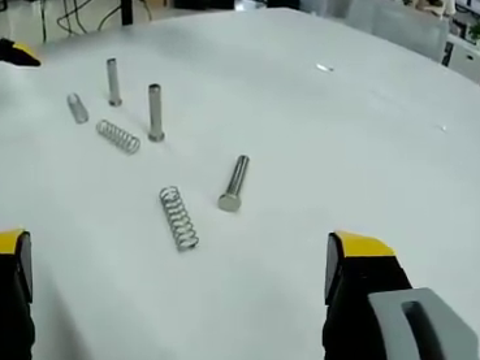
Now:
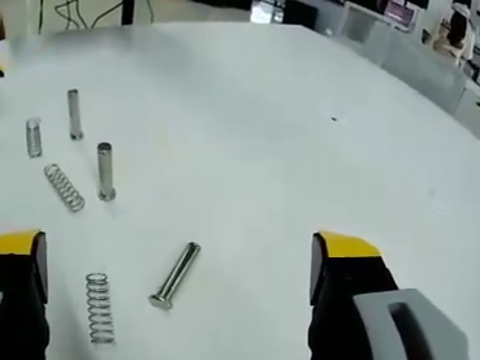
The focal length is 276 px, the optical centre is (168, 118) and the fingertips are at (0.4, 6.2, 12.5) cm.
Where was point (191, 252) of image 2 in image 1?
[243, 161]
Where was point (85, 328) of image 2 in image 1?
[167, 240]
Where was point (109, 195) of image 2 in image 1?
[159, 137]
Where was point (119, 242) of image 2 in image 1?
[178, 167]
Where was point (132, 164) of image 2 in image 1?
[171, 115]
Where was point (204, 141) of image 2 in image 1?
[227, 93]
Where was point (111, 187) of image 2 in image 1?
[160, 129]
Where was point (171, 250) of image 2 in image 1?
[225, 165]
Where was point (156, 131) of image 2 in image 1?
[184, 91]
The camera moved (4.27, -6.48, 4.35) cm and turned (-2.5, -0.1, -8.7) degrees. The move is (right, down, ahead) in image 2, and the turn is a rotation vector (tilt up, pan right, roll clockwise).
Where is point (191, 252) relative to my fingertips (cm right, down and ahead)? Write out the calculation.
Match in image 1: (243, 161)
Lens distortion: too large to triangulate
Depth by eye ~ 19.5 cm
Right of the camera ~ 1.7 cm
Down from the camera ~ 10.4 cm
From the fingertips = (right, down, depth) - fingertips = (1.7, 10.4, 19.5) - (0.4, 6.2, 12.5) = (1.3, 4.2, 7.0) cm
Between the fingers? no
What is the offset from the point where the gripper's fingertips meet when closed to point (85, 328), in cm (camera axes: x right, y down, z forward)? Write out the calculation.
Match in image 1: (167, 240)
Lens distortion: too large to triangulate
Depth by eye ~ 13.8 cm
Right of the camera ~ -5.6 cm
Down from the camera ~ 14.0 cm
From the fingertips = (right, down, depth) - fingertips = (-5.6, 14.0, 13.8) - (0.4, 6.2, 12.5) = (-6.0, 7.8, 1.3) cm
Between the fingers? no
